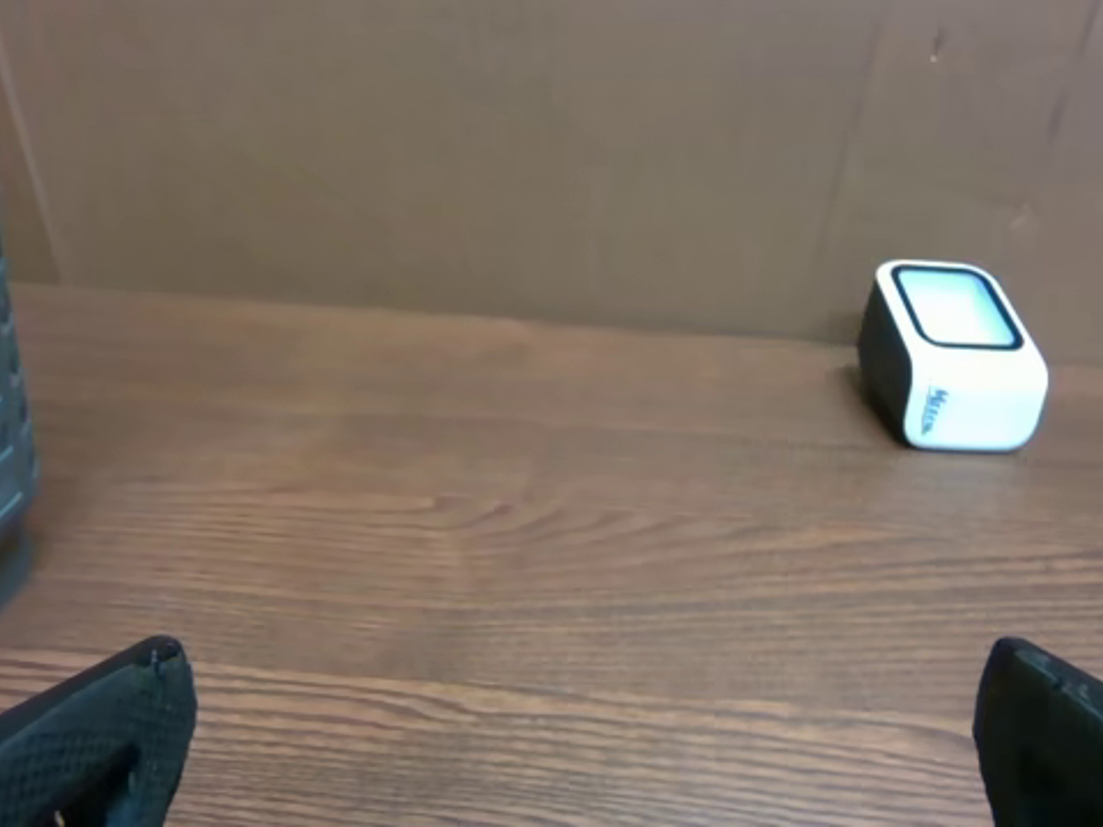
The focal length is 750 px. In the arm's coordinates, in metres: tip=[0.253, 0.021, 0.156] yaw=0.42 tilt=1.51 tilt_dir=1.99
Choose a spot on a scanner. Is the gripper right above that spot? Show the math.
Scanner: at (954, 357)
Going straight down, the gripper lands: below the picture
Offset right in the picture ≈ 0.245 m
Offset up in the picture ≈ 0.356 m
Picture right, in the arm's axes = (cos(yaw), sin(yaw)) = (cos(0.42), sin(0.42)) = (0.913, 0.408)
Picture up, in the arm's axes = (-sin(yaw), cos(yaw)) = (-0.408, 0.913)
Move = offset right × picture right + offset up × picture up = 0.245 × (0.913, 0.408) + 0.356 × (-0.408, 0.913) = (0.078, 0.425) m
New position = tip + move = (0.253, 0.021) + (0.078, 0.425) = (0.331, 0.446) m
Distance to move = √(0.078² + 0.425²) = 0.432 m
Lined up (within 0.02 m)? 0.432 ≥ 0.02, so no
